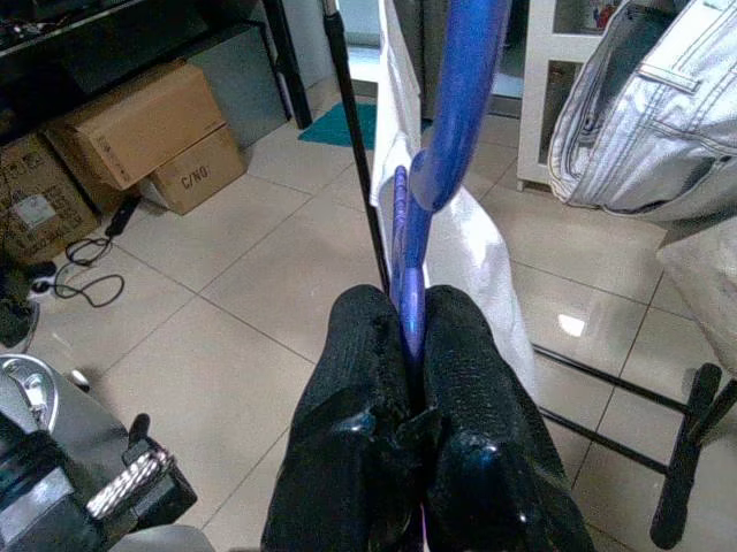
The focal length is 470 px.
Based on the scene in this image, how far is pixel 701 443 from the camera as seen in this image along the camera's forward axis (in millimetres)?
815

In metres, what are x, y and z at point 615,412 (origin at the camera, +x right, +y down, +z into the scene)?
(0.489, 0.277, 0.905)

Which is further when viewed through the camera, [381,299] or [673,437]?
[673,437]

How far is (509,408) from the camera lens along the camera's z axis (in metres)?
0.06

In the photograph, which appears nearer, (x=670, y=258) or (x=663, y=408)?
(x=670, y=258)

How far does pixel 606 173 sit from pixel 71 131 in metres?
1.53

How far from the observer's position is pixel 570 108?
1.834ft

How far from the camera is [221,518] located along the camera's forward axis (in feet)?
3.04

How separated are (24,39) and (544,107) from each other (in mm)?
1275

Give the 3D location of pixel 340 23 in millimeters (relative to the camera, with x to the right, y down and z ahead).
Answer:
(-41, -383, 713)

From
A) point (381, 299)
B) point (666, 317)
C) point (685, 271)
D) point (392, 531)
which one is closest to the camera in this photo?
point (392, 531)

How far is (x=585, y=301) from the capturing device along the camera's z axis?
1085 mm

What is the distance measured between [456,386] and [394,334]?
0.049 feet

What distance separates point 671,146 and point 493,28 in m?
0.46

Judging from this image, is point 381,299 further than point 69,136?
No

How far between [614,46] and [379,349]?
23.46 inches

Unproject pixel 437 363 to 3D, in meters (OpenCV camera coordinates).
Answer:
(0.011, 0.014, 0.069)

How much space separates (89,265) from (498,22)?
72.69 inches

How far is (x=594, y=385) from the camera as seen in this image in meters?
0.95

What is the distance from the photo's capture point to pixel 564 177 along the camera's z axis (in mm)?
574

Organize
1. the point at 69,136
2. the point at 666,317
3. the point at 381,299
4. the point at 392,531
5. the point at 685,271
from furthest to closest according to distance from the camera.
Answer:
the point at 69,136 → the point at 666,317 → the point at 685,271 → the point at 381,299 → the point at 392,531

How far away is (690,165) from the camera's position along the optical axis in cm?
43.0

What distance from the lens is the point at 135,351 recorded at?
1.29 m
